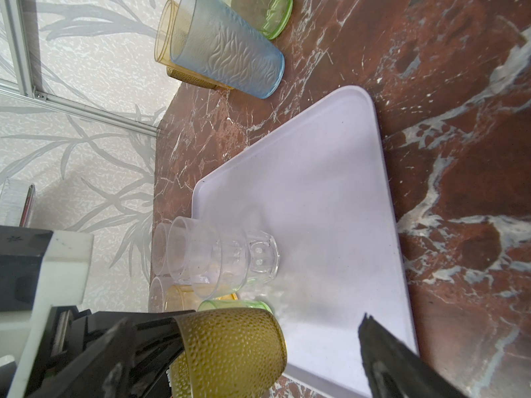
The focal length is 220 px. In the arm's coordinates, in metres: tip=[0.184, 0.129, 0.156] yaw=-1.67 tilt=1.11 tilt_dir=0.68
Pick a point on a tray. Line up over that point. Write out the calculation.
Tray: pixel (303, 187)
Spot straight below the gripper: (393, 292)
Error right in the image ≈ -0.082 m
Error up in the image ≈ 0.101 m
Image right, in the arm's axes = (cos(yaw), sin(yaw)) = (cos(-1.67), sin(-1.67)) = (-0.099, -0.995)
Image up, in the arm's axes = (-sin(yaw), cos(yaw)) = (0.995, -0.099)
Move = error right · image right + error up · image up = -0.082 · (-0.099, -0.995) + 0.101 · (0.995, -0.099) = (0.109, 0.072) m
Goal = tip + move = (0.184, 0.129) + (0.109, 0.072) = (0.293, 0.201) m
Length of the move = √(0.109² + 0.072²) = 0.131 m
Lined up to begin with (within 0.02 m)? 0.131 ≥ 0.02, so no
